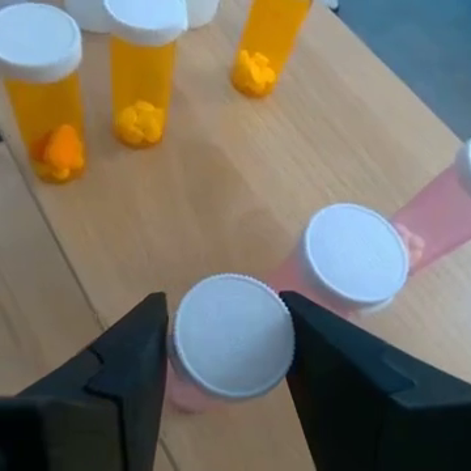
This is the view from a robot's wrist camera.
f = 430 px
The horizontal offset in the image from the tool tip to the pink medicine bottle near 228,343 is 0.2 centimeters left.
